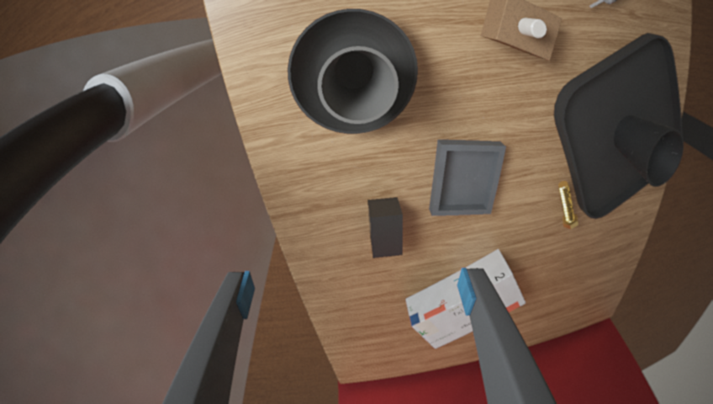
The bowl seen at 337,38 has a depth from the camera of thirteen inches.
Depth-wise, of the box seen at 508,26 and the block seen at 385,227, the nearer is the box.
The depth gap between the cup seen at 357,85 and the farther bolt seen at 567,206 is three inches.
